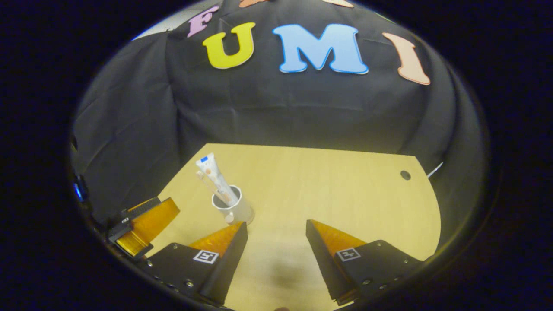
Compute the depth difference, pixel 376,91 minus the tube @ 212,173.
A: 0.174 meters B: 0.098 meters C: 0.310 meters
Answer: B
Depth of the cup @ 235,209 from the viewer?
A: 0.037 meters B: 0.072 meters C: 0.271 meters D: 0.139 meters
Answer: C
Which of pixel 235,211 and pixel 319,136 is the camera farther from?
A: pixel 319,136 B: pixel 235,211
Answer: A
Estimate depth: pixel 175,84.
A: 0.368 meters B: 0.579 meters
Answer: B
What is the distance between the camera and pixel 344,96?
A: 0.125 meters B: 0.069 meters C: 0.409 meters D: 0.226 meters
Answer: C
Any idea how far pixel 344,96 is from the tube @ 212,173?
A: 0.306 meters B: 0.490 meters
Answer: B
From the camera, how far is pixel 362,93?
A: 0.198 meters B: 0.107 meters C: 0.368 meters D: 0.684 meters
Answer: C
